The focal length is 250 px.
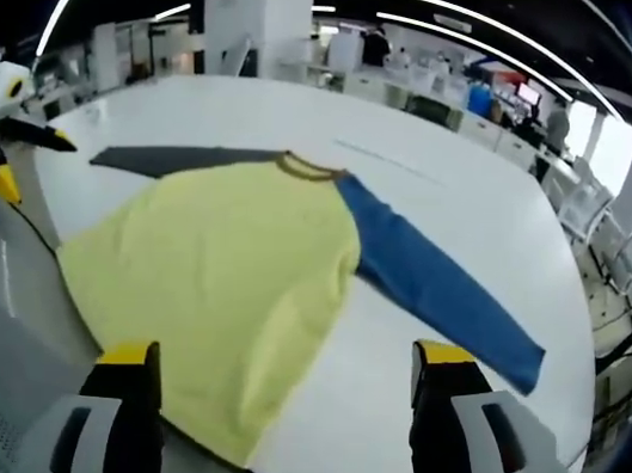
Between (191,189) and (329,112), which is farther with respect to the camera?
(329,112)

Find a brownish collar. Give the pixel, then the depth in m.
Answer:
(308, 166), 0.456 m

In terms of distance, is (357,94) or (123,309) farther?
(357,94)

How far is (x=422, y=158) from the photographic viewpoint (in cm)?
59.3

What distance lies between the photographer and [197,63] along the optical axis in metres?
2.702

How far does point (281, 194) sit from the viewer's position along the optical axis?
381 mm

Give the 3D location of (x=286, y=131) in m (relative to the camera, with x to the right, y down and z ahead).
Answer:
(-0.069, -0.259, 0.587)

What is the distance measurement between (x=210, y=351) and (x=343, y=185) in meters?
0.324

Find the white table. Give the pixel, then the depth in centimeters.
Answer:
(434, 184), 49.1 centimeters

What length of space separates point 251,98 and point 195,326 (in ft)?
2.873

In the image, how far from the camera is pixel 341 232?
33.2cm

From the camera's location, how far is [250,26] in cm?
206.9

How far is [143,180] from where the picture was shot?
371 millimetres

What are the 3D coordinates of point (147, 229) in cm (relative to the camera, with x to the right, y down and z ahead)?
(-22.5, -0.9, 28.7)

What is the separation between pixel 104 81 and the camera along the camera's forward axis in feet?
11.050

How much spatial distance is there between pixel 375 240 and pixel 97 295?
1.161 feet

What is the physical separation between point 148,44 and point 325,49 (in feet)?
16.187

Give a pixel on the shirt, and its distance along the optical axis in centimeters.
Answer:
[232,270], 26.5 centimeters

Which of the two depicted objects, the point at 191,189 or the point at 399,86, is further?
the point at 399,86

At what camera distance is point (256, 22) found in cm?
200.8
